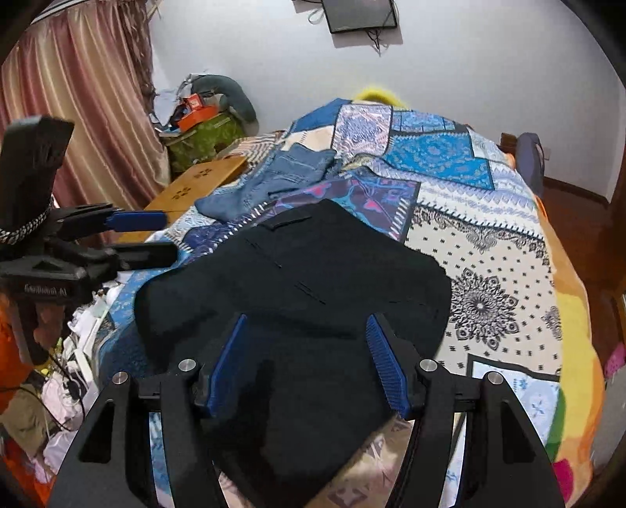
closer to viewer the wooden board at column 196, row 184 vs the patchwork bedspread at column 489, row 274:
The patchwork bedspread.
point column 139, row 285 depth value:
37 cm.
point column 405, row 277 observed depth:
20 cm.
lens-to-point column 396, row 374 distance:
7 cm.
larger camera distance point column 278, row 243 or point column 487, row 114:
Point column 487, row 114.
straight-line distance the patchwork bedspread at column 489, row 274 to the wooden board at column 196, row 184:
88 cm.
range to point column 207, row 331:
17 cm.
